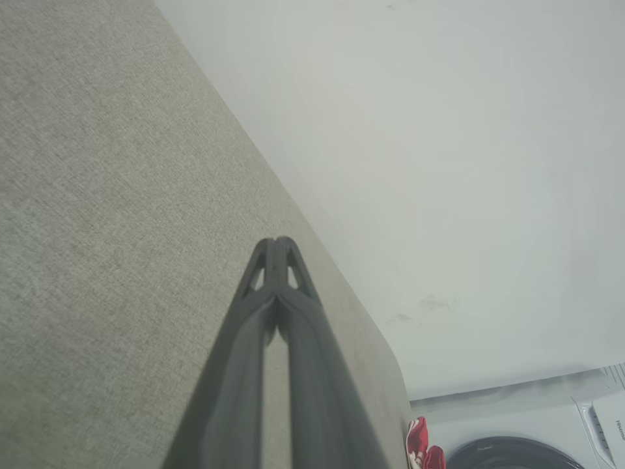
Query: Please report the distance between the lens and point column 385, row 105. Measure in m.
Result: Estimated at 0.586 m.
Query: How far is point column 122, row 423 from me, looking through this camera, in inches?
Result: Close to 6.0 in.
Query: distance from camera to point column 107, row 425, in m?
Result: Roughly 0.146 m.
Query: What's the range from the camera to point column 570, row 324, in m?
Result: Depth: 0.941 m.
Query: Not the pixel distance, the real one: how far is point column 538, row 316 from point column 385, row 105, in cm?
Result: My estimate is 76.8 cm.
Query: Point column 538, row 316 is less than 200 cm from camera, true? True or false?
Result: True
